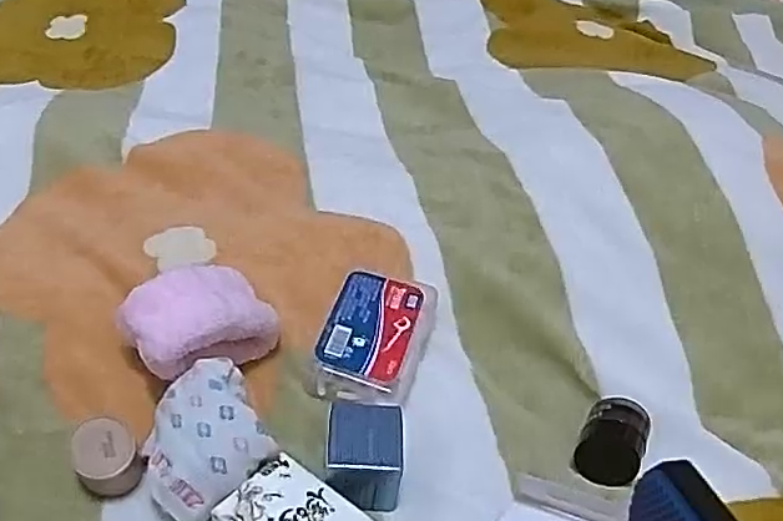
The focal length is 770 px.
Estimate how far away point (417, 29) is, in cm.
78.7
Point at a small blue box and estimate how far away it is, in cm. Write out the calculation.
Pixel: (362, 449)
Edges: (327, 453), (403, 458)
Apparent size = √((403 - 327)² + (458 - 453)²) = 76 px
True size ≈ 3.4 cm
Distance = focal length · true size / apparent size = 770 · 3.4 / 76 = 34.4 cm
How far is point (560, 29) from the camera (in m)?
0.749
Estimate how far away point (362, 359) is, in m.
0.386
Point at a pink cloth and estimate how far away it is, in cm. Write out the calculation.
Pixel: (188, 314)
Edges: (123, 336), (265, 302)
Apparent size = √((265 - 123)² + (336 - 302)²) = 146 px
True size ≈ 7.5 cm
Distance = focal length · true size / apparent size = 770 · 7.5 / 146 = 39.6 cm
